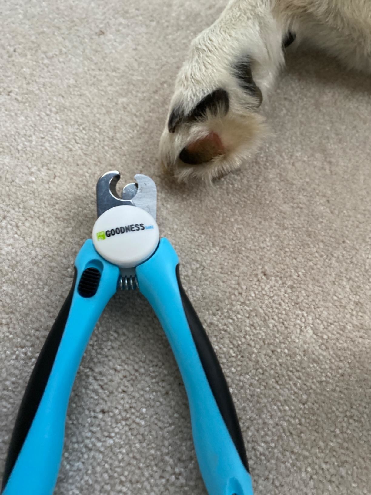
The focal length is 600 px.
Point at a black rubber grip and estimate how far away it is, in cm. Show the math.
Location: (213, 375)
Opposite edges: (176, 266), (249, 471)
Size in pixels = √((249 - 176)² + (471 - 266)²) = 218 px
Physical size ≈ 9.2 cm
Distance from the camera = focal length · physical size / size in pixels = 600 · 9.2 / 218 = 25.3 cm
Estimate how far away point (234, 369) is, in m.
0.280
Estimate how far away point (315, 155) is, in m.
0.319
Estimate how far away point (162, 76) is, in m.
0.331
